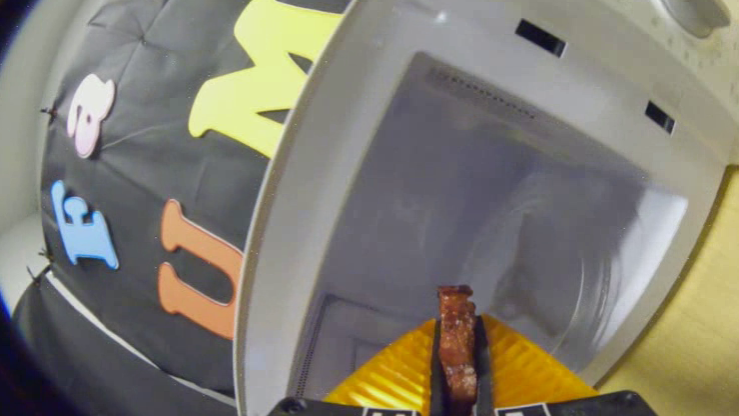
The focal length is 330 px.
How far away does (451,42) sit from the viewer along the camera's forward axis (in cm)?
9.3

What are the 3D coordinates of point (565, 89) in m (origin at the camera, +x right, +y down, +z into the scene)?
(0.073, -0.052, 0.096)

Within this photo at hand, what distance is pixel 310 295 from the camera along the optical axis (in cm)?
11.6

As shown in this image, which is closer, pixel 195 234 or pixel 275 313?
pixel 275 313

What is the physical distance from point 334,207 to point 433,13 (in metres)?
0.08

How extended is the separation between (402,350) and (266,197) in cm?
7.9

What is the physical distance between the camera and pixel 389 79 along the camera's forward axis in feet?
0.31

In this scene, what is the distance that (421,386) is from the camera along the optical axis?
84 millimetres

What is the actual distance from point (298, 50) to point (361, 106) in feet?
1.73

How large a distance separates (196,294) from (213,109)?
1.398 ft

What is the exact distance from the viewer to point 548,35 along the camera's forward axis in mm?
86

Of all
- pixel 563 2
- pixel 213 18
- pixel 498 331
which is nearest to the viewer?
pixel 563 2

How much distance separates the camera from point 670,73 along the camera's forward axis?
0.08 metres

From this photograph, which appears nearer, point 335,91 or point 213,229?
point 335,91

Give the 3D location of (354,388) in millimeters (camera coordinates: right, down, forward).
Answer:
(-9, 64, 86)

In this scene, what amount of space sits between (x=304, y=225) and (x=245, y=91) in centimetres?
55.1

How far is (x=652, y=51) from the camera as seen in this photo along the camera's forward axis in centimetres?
7.3

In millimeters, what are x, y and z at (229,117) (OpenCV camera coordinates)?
(-281, -188, 554)

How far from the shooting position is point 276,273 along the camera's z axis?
0.363ft

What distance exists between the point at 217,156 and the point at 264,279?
1.753ft

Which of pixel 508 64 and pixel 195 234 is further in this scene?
pixel 195 234

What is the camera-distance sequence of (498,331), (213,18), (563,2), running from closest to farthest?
(563,2), (498,331), (213,18)

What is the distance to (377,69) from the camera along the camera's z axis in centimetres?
9.2
